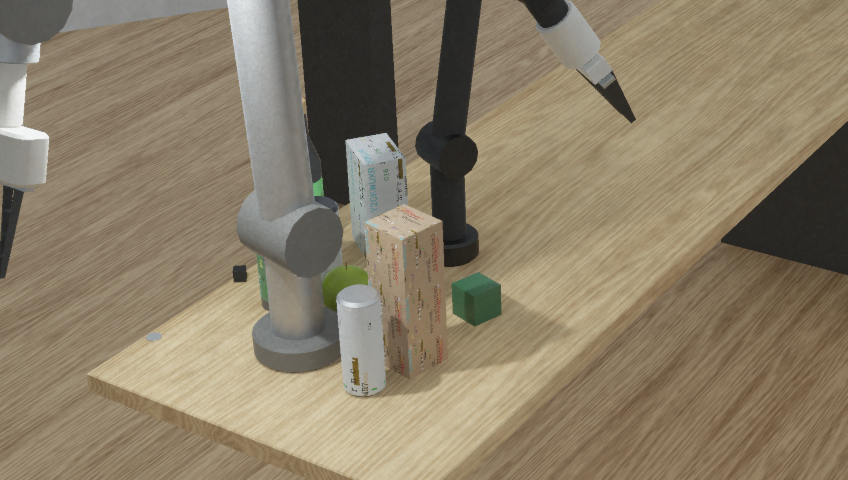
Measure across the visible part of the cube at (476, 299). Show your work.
Physical size ~ 7.1 cm
Endpoints: (475, 273), (477, 325)
Size in pixels = sqrt((477 - 475)**2 + (325 - 273)**2) = 52 px
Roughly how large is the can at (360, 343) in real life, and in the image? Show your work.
Physical size ~ 14.1 cm
Endpoints: (357, 285), (364, 396)
Size in pixels = sqrt((364 - 357)**2 + (396 - 285)**2) = 111 px
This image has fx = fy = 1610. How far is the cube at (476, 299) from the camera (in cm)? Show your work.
Depth = focal length * physical size / size in pixels = 1610 * 7.1 / 52 = 219.8 cm
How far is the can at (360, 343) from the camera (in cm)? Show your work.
Depth = focal length * physical size / size in pixels = 1610 * 14.1 / 111 = 204.5 cm
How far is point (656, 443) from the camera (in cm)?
309.0
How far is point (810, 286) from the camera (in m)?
3.592
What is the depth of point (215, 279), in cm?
373.6
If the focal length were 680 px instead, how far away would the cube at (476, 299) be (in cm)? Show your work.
Depth = focal length * physical size / size in pixels = 680 * 7.1 / 52 = 92.8 cm
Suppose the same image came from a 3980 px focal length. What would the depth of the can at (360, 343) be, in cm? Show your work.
Depth = focal length * physical size / size in pixels = 3980 * 14.1 / 111 = 505.6 cm
